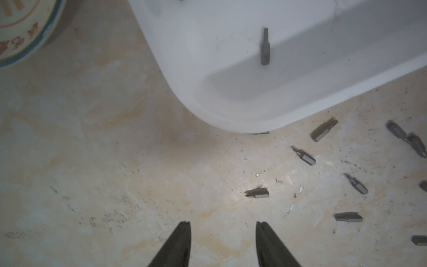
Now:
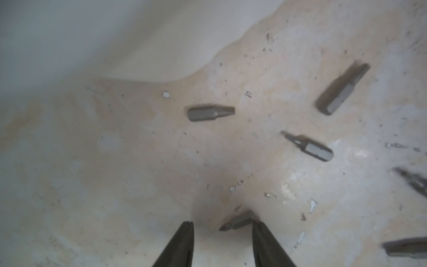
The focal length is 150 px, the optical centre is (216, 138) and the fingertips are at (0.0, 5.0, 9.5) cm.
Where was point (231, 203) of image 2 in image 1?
[256, 183]
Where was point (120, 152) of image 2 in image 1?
[192, 144]
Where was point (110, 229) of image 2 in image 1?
[171, 193]
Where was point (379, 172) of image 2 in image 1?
[337, 174]
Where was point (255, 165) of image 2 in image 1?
[273, 163]
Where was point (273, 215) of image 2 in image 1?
[278, 192]
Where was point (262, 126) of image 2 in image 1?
[281, 142]
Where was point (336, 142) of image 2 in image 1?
[317, 156]
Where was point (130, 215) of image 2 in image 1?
[188, 185]
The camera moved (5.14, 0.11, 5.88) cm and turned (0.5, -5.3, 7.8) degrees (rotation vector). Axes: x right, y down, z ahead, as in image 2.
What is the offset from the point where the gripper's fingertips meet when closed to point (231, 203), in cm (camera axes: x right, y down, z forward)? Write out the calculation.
Same point in image 1: (256, 183)
Lens distortion: small
Corrected for the turn = (256, 183) rotated by (-0.5, 5.3, -7.8) degrees = (277, 179)
Parallax in x = 277 − 231 = 46 px
Pixels from centre = 277 − 216 = 61 px
Depth = (focal length × move right − pixels from centre × move ahead) ÷ parallax = (150 × 5.14 − 61 × 5.88) ÷ 46 = (771 − 358.68) ÷ 46 = 412.32 ÷ 46 = 9.0 cm
Right of the camera ≈ 0.9 cm
Down from the camera ≈ 3.6 cm
Offset = (right, down, depth) − fingertips = (0.9, 3.6, 9.0) − (0.0, 5.0, 9.5) = (0.9, -1.4, -0.5) cm
Between the fingers? maybe
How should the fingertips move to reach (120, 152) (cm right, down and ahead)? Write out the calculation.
Same point in image 1: (192, 144)
Lens distortion: small
Corrected for the turn = (192, 144) rotated by (-0.5, 5.3, -7.8) degrees = (207, 147)
Parallax in x = 207 − 120 = 87 px
Pixels from centre = 207 − 216 = -9 px
Depth = (focal length × move right − pixels from centre × move ahead) ÷ parallax = (150 × 5.14 − (-9) × 5.88) ÷ 87 = (771 − (-52.92)) ÷ 87 = 823.92 ÷ 87 = 9.5 cm
Right of the camera = (x − centre x) × depth ÷ focal length = (120 − 216) × 9.5 ÷ 150 = -6.1 cm
Down from the camera = (y − centre y) × depth ÷ focal length = (152 − 138) × 9.5 ÷ 150 = 0.9 cm
Offset = (right, down, depth) − fingertips = (-6.1, 0.9, 9.5) − (0.0, 5.0, 9.5) = (-6.1, -4.1, 0.0) cm
Between the fingers? no
